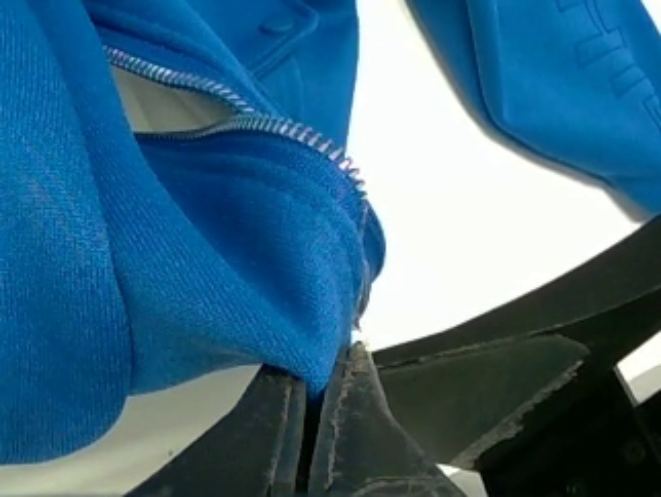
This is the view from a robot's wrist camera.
Query: Depth of the pale zipper teeth @ [235, 122] from the viewer?
Result: 0.154 m.
Query: what is distance of the jacket @ [19, 187] to the camera
Result: 0.131 m.
Query: Tell me how far into the scene the spot at pixel [91, 407] sits, measured from the camera.
Result: 0.137 m.
